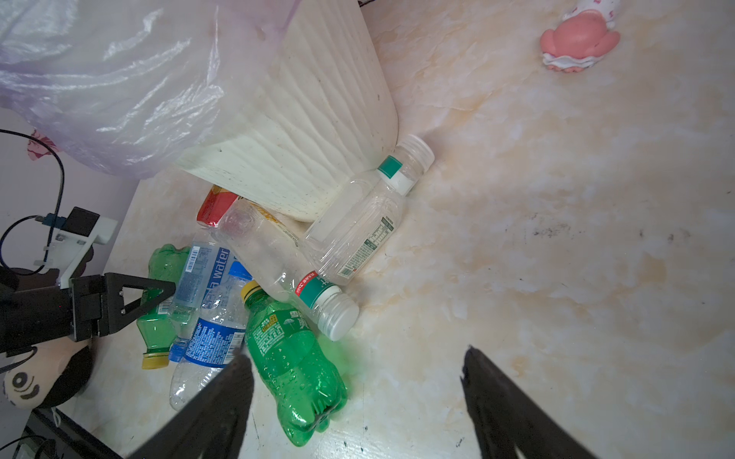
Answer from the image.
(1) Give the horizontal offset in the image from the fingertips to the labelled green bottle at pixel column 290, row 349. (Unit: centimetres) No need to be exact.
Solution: 7 left
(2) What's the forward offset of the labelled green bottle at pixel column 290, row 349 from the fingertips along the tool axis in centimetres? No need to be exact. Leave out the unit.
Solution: 11
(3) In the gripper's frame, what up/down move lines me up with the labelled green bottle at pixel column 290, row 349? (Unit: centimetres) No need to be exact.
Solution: 13 down
